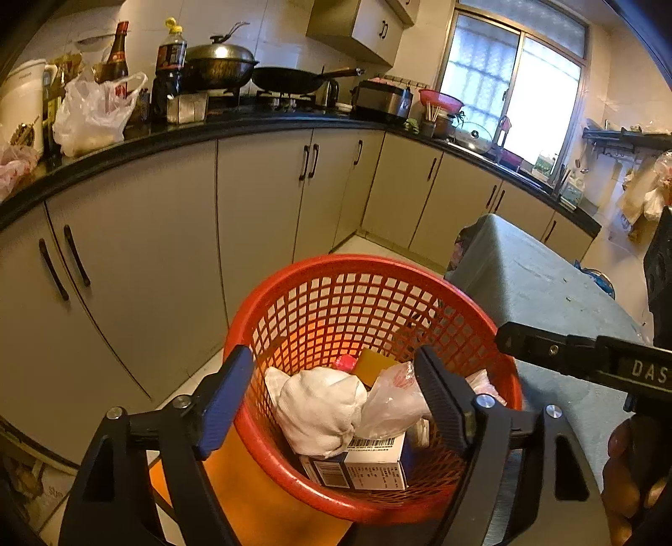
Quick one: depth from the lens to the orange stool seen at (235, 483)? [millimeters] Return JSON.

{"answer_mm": 193}

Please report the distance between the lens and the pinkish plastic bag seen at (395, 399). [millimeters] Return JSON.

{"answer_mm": 151}

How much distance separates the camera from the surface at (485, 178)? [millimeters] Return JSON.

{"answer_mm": 1161}

